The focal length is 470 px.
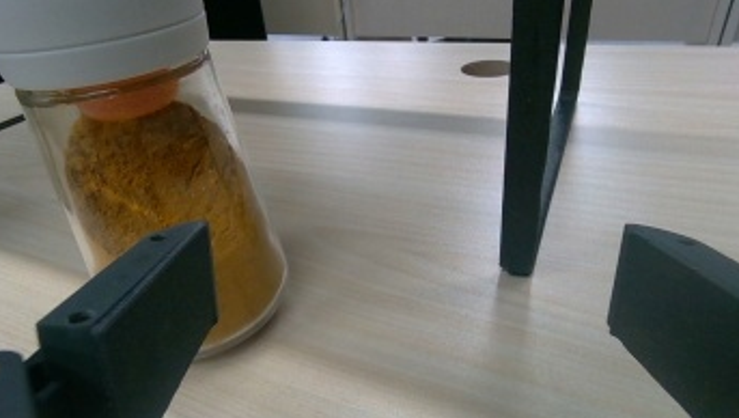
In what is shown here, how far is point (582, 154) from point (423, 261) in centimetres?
10.1

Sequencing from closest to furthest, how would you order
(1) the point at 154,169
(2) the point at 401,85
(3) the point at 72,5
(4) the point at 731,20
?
(3) the point at 72,5, (1) the point at 154,169, (2) the point at 401,85, (4) the point at 731,20

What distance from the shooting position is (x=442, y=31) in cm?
151.6

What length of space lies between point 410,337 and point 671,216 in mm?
106

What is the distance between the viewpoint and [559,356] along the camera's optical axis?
120 millimetres

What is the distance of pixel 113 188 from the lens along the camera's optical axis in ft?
0.331

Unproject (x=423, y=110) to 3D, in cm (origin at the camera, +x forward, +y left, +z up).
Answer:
(26.7, -3.1, 5.6)

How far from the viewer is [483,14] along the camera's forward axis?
4.691 feet

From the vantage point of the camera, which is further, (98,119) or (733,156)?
(733,156)

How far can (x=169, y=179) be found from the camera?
104 mm

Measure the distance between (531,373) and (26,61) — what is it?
0.127 m

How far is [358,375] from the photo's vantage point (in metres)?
0.120

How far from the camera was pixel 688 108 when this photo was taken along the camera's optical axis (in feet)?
0.772

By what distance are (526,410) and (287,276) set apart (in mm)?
83

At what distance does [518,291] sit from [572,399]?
37 mm

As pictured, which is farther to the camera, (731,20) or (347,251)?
(731,20)

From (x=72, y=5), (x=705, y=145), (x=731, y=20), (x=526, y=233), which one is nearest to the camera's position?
(x=72, y=5)

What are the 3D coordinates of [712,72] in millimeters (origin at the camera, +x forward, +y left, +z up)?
(273, -201, 80)

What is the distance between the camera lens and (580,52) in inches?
9.65

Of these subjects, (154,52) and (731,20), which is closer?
(154,52)

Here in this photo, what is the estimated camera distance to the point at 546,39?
0.101 meters

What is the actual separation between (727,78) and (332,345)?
0.898ft

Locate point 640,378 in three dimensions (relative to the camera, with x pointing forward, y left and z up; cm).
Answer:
(11.2, -6.5, -4.1)
